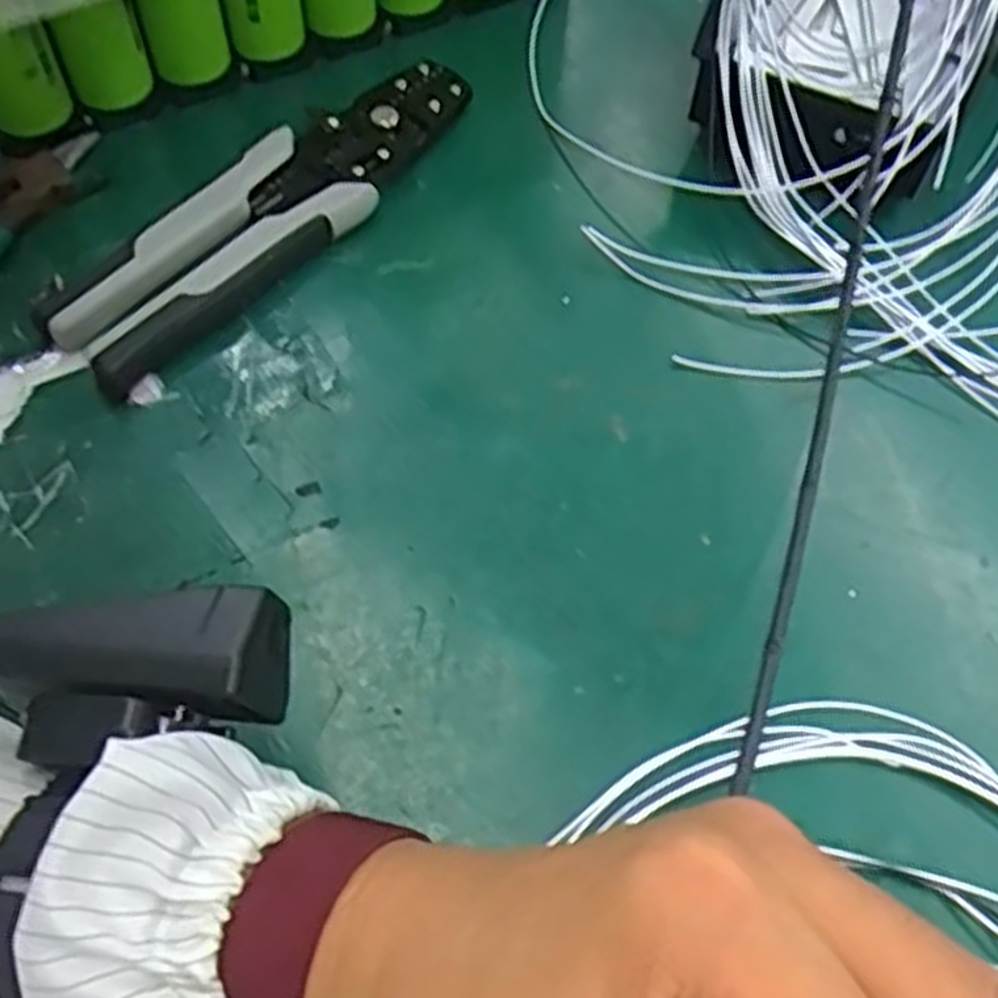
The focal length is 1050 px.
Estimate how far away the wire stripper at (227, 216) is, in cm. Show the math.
Edge pixels: (77, 352), (456, 74)
Real size ≈ 18.8 cm
Apparent size = √((456 - 77)² + (352 - 74)²) = 470 px
Depth = focal length × real size / apparent size = 1050 × 18.8 / 470 = 42.0 cm
